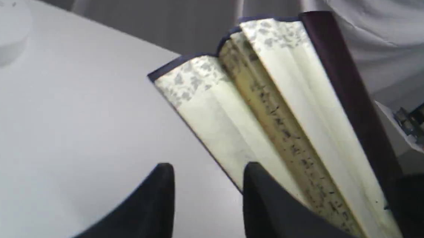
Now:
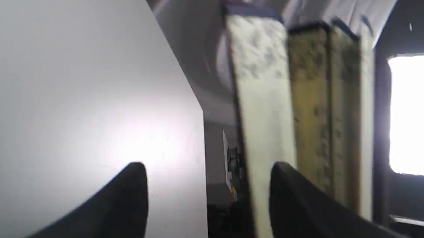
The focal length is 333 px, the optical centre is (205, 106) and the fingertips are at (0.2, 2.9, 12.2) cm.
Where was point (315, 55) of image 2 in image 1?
[232, 56]
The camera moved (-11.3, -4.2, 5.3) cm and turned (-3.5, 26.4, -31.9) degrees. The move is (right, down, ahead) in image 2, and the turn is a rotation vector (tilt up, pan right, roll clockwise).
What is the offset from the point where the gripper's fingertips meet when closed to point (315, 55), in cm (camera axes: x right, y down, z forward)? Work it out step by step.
Match in image 1: (232, 56)
Lens distortion: small
Without the rotation = (232, 56) rotated by (3.5, -26.4, 31.9) degrees = (111, 12)
Shift in x = 111 - 315 = -204 px
Pixels from centre = 111 - 205 = -94 px
Depth = (focal length * move right - pixels from centre * move ahead) / shift = (333 * (-11.3) - (-94) * 5.3) / (-204) = (-3762.9 - (-498.2)) / (-204) = -3264.7 / (-204) = 16.0 cm
Right of the camera = (x - centre x) * depth / focal length = (315 - 205) * 16.0 / 333 = 5.3 cm
Down from the camera = (y - centre y) * depth / focal length = (55 - 106) * 16.0 / 333 = -2.5 cm
Offset = (right, down, depth) - fingertips = (5.3, -2.5, 16.0) - (0.2, 2.9, 12.2) = (5.1, -5.4, 3.8) cm
Between the fingers? no
